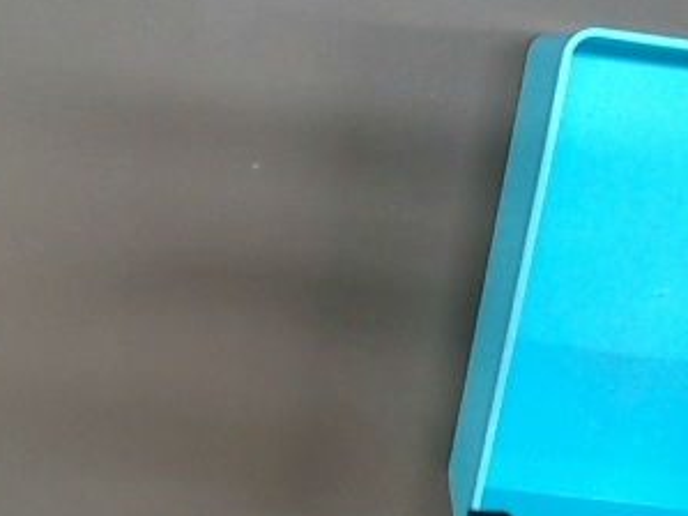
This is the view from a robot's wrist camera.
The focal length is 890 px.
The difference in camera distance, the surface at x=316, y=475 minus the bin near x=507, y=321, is 4.9 in.
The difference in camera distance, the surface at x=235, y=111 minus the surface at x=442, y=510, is -3.6 in.
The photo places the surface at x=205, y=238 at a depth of 21.7 in.
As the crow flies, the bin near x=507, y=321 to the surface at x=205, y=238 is 7.5 in.
